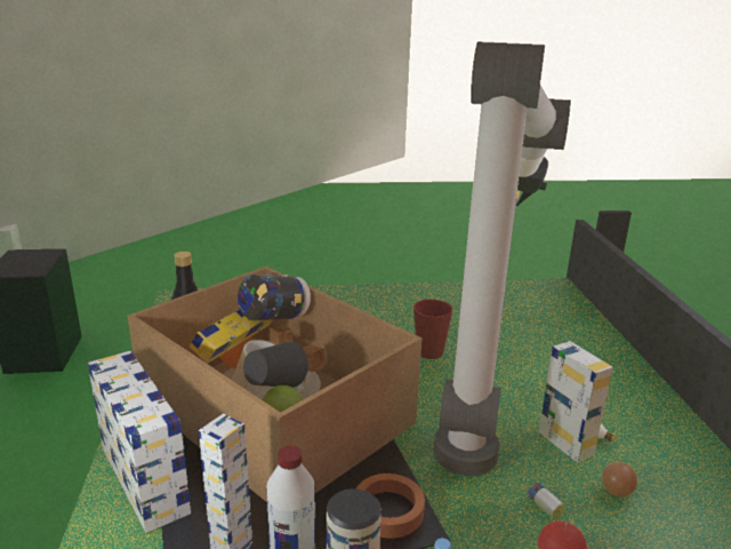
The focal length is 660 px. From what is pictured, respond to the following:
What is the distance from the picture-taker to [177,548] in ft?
2.886

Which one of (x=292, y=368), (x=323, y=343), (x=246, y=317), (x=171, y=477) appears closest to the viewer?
(x=171, y=477)

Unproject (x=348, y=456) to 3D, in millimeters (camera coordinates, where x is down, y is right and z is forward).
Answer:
(283, -26, 1016)

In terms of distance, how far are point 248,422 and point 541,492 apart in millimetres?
440

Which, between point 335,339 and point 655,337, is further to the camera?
point 655,337

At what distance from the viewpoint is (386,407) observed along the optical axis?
41.46 inches

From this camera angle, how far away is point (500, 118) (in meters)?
0.843

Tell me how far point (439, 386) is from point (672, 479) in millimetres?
421

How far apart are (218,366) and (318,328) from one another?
0.708 feet

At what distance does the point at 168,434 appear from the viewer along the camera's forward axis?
865 millimetres

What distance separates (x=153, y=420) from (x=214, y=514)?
146mm

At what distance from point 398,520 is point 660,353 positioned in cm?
69.2

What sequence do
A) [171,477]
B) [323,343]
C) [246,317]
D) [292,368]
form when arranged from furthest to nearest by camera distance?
[323,343], [246,317], [292,368], [171,477]

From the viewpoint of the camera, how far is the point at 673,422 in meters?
1.162

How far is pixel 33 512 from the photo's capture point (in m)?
2.086

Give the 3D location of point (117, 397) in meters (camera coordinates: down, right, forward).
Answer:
(0.171, -0.345, 0.911)

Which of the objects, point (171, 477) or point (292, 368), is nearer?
point (171, 477)

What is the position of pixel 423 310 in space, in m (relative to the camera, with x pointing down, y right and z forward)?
(0.074, 0.119, 1.354)

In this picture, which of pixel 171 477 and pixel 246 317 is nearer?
pixel 171 477

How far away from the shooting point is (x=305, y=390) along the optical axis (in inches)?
47.16

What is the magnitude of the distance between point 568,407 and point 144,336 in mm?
704

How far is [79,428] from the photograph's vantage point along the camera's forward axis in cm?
247.5

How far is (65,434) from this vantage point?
2443 mm
